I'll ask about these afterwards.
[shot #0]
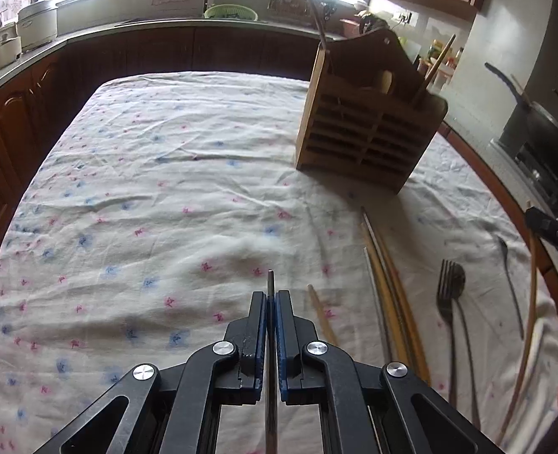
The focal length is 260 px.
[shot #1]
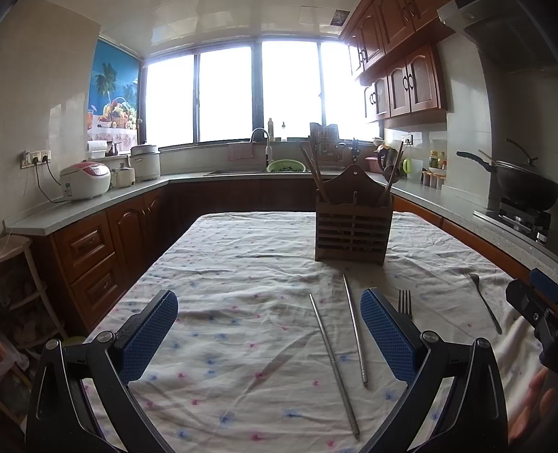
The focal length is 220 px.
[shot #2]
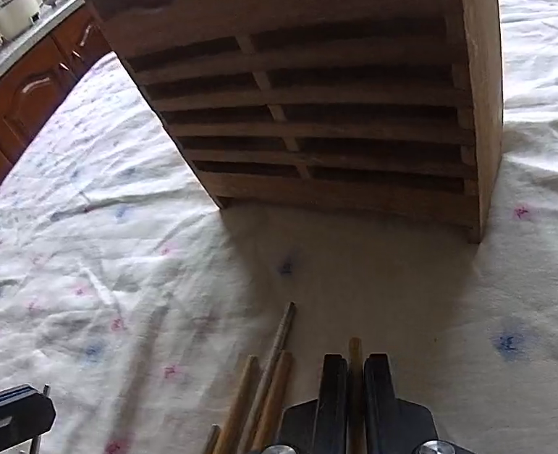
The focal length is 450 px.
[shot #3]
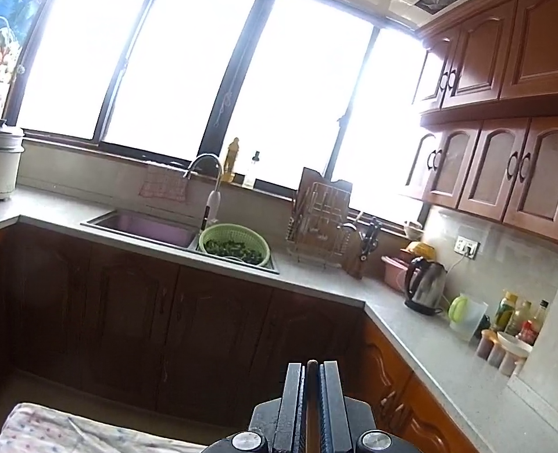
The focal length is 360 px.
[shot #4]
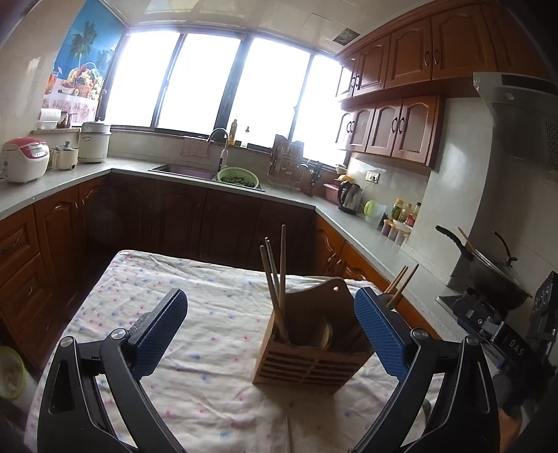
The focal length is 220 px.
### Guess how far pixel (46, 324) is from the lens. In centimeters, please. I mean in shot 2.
23.4

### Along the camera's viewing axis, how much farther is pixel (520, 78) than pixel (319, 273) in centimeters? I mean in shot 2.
3.7

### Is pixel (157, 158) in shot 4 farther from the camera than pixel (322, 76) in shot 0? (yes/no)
yes

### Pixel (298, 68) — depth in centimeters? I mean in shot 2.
14.3

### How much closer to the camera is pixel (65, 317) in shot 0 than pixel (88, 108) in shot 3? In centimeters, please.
167.7

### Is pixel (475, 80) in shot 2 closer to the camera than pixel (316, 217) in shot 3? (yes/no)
yes

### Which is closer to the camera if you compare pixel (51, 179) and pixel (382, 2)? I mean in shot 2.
pixel (382, 2)

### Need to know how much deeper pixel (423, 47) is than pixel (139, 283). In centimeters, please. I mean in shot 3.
53.0

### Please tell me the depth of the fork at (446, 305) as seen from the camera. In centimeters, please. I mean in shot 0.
21.2

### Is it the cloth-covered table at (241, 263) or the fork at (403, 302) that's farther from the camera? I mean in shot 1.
cloth-covered table

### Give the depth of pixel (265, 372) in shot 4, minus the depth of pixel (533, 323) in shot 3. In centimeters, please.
-75.7

